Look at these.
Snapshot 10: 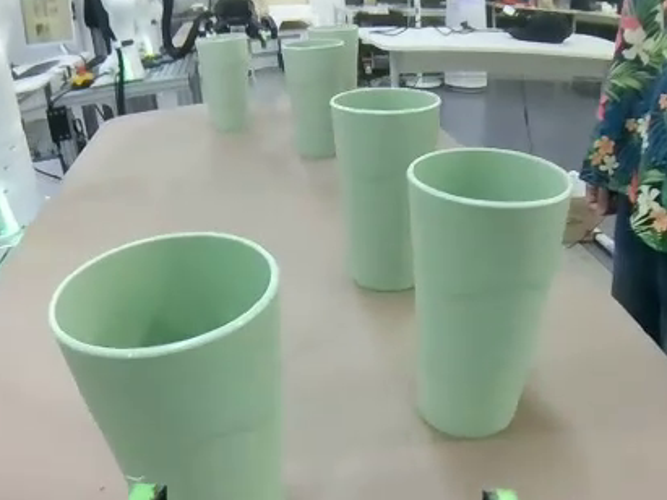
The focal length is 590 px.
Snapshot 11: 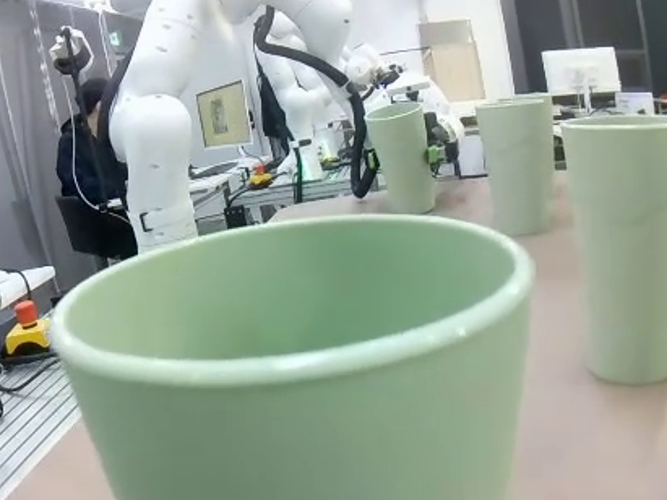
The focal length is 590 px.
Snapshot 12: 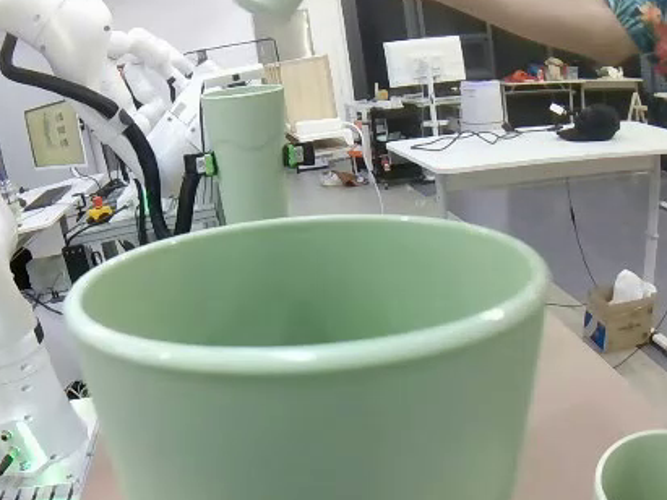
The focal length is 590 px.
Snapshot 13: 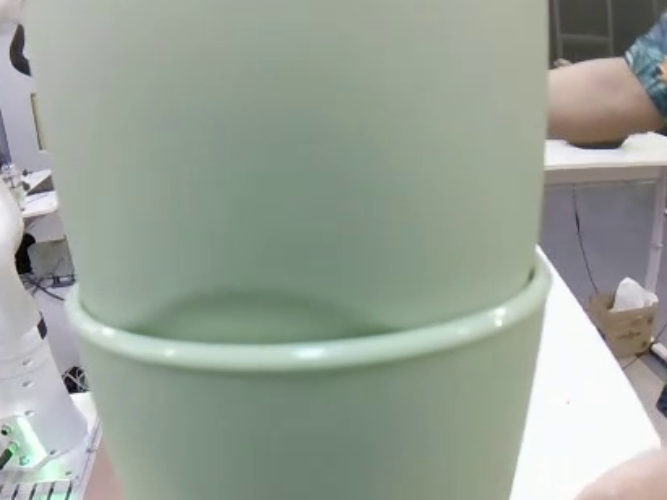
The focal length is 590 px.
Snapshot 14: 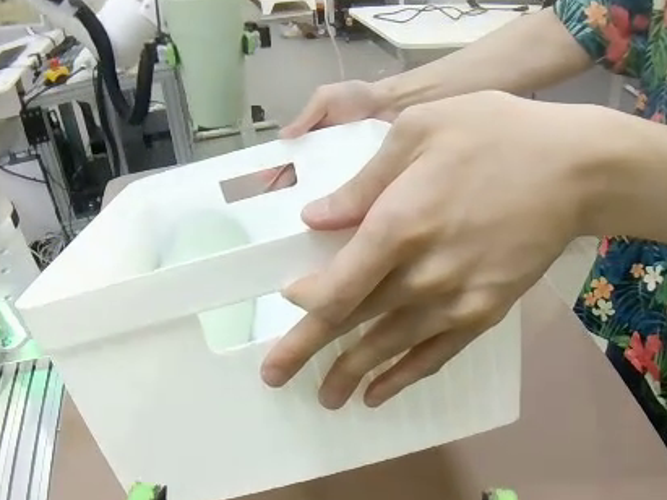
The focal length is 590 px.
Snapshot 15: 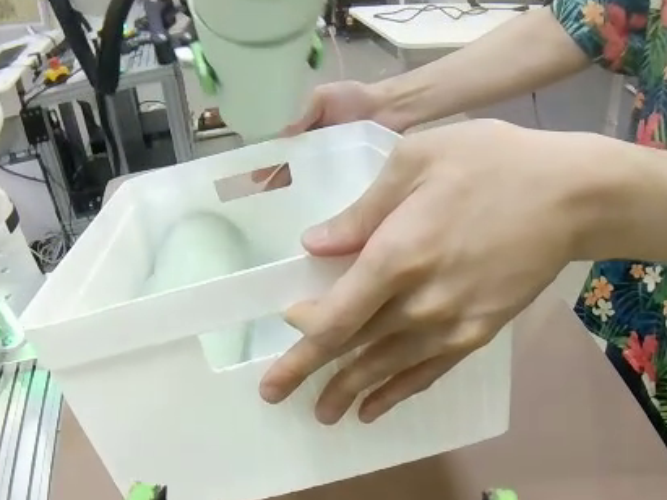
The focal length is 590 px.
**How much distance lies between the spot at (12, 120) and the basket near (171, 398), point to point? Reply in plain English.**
distance from the spot at (12, 120) to the basket near (171, 398) is roughly 237.6 centimetres

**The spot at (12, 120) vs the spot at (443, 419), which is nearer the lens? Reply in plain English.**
Comparing the spot at (12, 120) and the spot at (443, 419), the smaller distance from the camera belongs to the spot at (443, 419).

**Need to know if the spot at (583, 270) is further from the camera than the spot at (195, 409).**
yes

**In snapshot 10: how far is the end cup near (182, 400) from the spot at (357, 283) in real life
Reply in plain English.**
Measured point to point, the spot at (357, 283) and the end cup near (182, 400) are 34.1 centimetres apart.

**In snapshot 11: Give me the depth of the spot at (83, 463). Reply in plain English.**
The spot at (83, 463) lies at roughly 35.1 centimetres from the camera.

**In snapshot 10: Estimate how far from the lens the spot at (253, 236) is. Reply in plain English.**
The range from the camera to the spot at (253, 236) is 62.3 centimetres.

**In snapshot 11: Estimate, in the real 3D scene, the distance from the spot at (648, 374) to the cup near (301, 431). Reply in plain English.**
Taking depth into account, the spot at (648, 374) and the cup near (301, 431) are 34.1 centimetres apart.

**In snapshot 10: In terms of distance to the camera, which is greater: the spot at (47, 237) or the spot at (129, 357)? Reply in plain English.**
Of the spot at (47, 237) and the spot at (129, 357), the more remote from the camera is the spot at (47, 237).

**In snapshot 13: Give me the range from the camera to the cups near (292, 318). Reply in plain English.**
The range from the camera to the cups near (292, 318) is 6.5 centimetres.

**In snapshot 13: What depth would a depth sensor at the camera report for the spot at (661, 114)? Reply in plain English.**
The estimated depth of the spot at (661, 114) from the camera is 55.1 centimetres.

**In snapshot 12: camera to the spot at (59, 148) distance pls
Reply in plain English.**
The range from the camera to the spot at (59, 148) is 286.1 centimetres.

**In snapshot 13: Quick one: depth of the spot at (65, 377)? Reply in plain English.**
The photo places the spot at (65, 377) at a depth of 233.4 centimetres.

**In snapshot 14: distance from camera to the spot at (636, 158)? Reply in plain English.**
Along the camera's viewing axis, the spot at (636, 158) is 22.7 centimetres out.

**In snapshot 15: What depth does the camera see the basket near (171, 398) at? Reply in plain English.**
The depth of the basket near (171, 398) is 31.1 centimetres.

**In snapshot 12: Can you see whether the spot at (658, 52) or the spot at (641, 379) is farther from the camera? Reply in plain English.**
Of the spot at (658, 52) and the spot at (641, 379), the more remote from the camera is the spot at (641, 379).

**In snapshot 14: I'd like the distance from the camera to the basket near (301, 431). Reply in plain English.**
The distance between the lens and the basket near (301, 431) is 33.3 centimetres.

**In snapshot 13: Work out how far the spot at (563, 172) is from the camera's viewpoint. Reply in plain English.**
Relative to the camera, the spot at (563, 172) sits at a depth of 172.4 centimetres.

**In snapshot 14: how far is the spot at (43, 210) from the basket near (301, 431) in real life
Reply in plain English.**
The distance of the basket near (301, 431) from the spot at (43, 210) is about 242.1 centimetres.

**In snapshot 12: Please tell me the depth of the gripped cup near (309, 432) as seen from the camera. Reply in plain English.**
Measured from the camera, the gripped cup near (309, 432) is 6.3 centimetres away.

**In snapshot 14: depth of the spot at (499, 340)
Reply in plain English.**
The spot at (499, 340) sits 33.5 centimetres from the camera.

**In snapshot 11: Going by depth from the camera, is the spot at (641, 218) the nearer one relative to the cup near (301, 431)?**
no

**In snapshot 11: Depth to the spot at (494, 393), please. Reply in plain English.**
The spot at (494, 393) lies at roughly 7.3 centimetres from the camera.

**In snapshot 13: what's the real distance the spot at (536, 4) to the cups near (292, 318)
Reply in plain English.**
A string stretched from the spot at (536, 4) to the cups near (292, 318) would measure 5.2 centimetres.

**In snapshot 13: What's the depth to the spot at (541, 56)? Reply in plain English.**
Judging by eye, the spot at (541, 56) is 7.3 centimetres from the camera.

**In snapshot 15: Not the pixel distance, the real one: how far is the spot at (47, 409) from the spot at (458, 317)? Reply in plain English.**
The distance separating the spot at (47, 409) and the spot at (458, 317) is roughly 72.0 centimetres.

